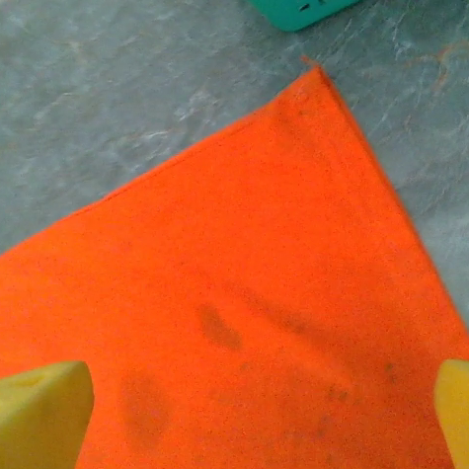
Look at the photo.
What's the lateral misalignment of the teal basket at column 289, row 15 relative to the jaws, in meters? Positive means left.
-0.015
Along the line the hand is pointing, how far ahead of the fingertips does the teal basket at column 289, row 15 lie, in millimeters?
168
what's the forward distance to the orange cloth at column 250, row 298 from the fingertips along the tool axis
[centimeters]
9.5
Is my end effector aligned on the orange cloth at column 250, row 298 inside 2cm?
No.
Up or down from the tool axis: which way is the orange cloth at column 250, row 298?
down
